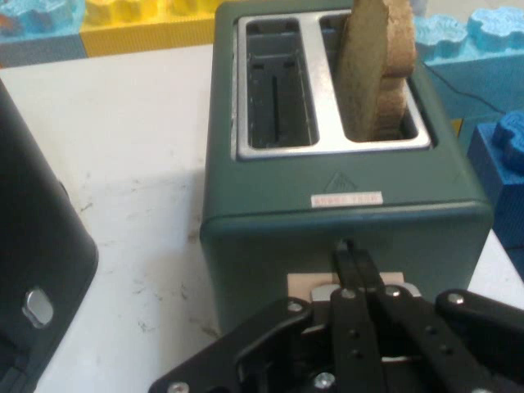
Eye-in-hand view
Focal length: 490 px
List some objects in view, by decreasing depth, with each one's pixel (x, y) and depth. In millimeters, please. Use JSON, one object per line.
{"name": "yellow toy block", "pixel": [457, 124], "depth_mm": 1131}
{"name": "light blue toy block", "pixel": [476, 66], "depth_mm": 1028}
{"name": "light blue toy block", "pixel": [32, 32], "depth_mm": 872}
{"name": "yellow toy block", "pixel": [109, 27], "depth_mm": 866}
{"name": "dark blue toy block", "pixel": [496, 151], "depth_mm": 827}
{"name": "bread slice", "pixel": [377, 54], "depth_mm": 257}
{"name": "green toaster", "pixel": [286, 183], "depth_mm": 221}

